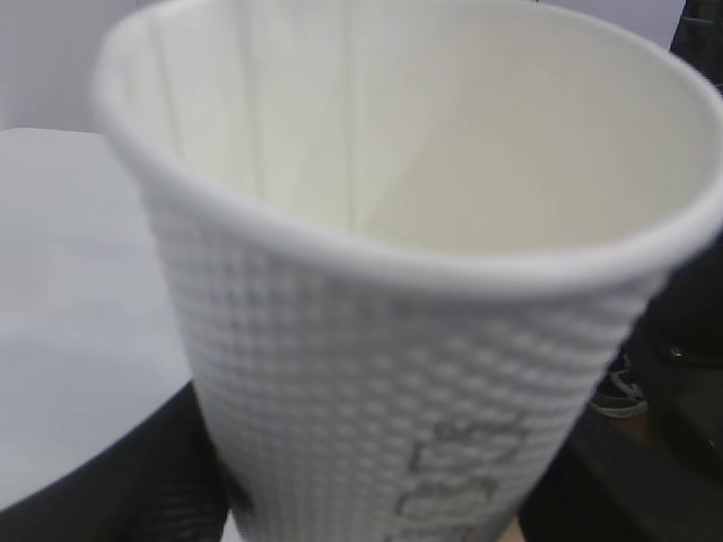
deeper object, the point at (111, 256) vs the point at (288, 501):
point at (111, 256)
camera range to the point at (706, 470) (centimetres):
26
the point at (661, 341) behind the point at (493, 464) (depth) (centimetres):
23
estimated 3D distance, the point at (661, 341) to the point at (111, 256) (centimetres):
37
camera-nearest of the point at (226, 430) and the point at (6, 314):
point at (226, 430)
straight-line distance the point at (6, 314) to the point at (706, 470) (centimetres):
40
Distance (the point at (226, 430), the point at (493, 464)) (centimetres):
4
